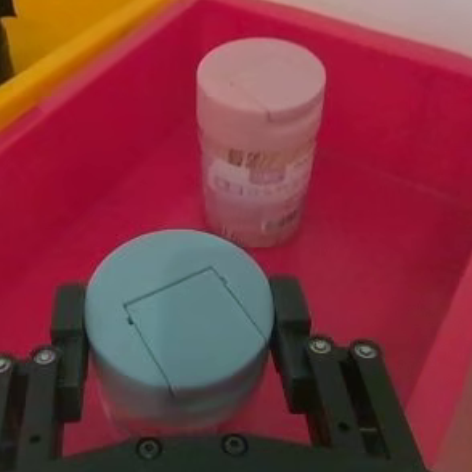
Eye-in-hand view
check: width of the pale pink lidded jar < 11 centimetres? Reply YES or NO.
YES

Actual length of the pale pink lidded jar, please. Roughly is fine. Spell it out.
nine centimetres

